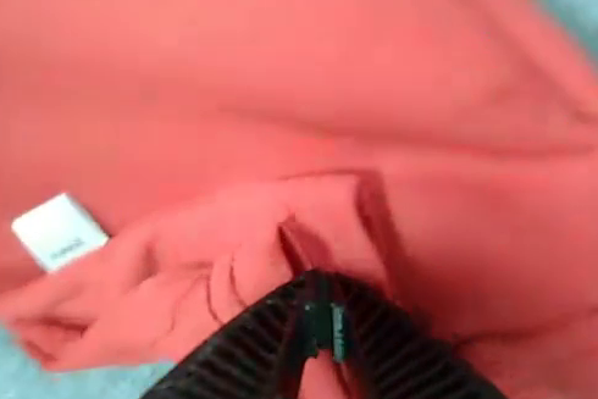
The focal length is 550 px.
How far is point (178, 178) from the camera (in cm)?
13.6
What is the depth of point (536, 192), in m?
0.12
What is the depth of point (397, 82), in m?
0.12
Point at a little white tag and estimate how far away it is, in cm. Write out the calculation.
Pixel: (57, 231)
Opposite edges: (44, 204), (74, 258)
Size in pixels = sqrt((74 - 44)^2 + (258 - 204)^2) = 62 px
Actual size: about 1.6 cm
Depth = focal length * actual size / size in pixels = 550 * 1.6 / 62 = 14.2 cm
